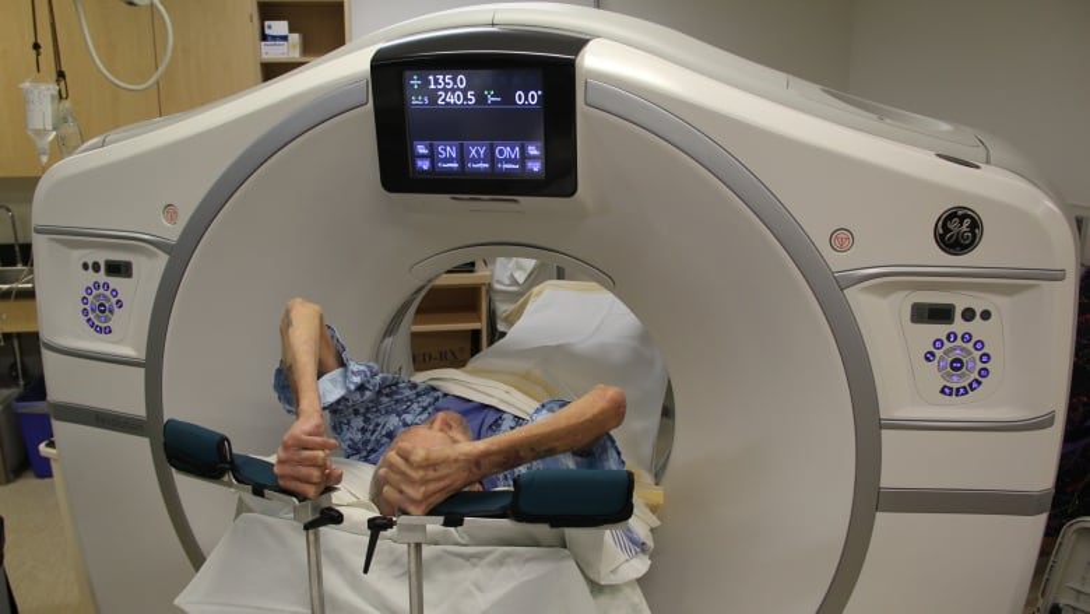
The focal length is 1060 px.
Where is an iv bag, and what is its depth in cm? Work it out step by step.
Position in the image: (41, 115)
Edges: (38, 83), (44, 165)
Apparent size = √((44 − 38)² + (165 − 83)²) = 82 px
True size ≈ 19.9 cm
Distance = focal length × true size ÷ apparent size = 1060 × 19.9 ÷ 82 = 257.2 cm
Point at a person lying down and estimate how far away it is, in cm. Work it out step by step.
Position in the image: (419, 427)
Edges: (282, 404), (623, 460)
Apparent size = √((623 − 282)² + (460 − 404)²) = 346 px
True size ≈ 57.1 cm
Distance = focal length × true size ÷ apparent size = 1060 × 57.1 ÷ 346 = 174.9 cm
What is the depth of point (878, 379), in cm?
163.9
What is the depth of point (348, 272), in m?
1.97
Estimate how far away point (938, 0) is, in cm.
331.9
